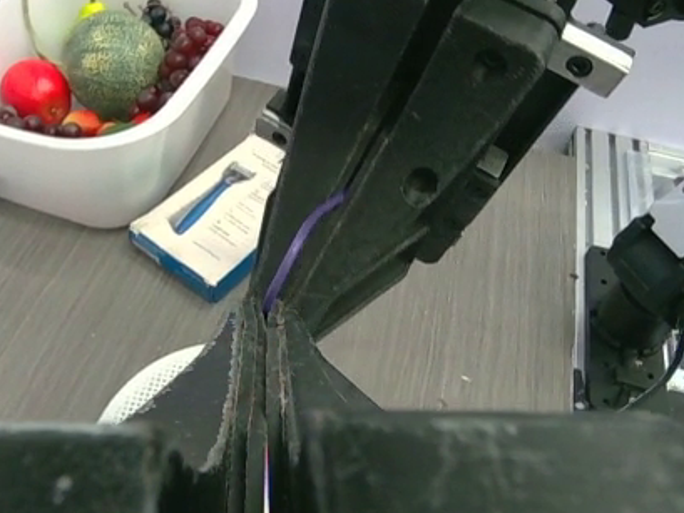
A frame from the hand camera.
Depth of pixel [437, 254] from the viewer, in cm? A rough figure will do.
22

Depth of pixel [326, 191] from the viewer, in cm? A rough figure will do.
17

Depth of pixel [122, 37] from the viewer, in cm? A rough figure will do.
69

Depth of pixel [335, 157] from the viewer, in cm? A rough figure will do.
16

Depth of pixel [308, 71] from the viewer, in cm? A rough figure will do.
16

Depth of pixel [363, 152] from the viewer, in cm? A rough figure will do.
17

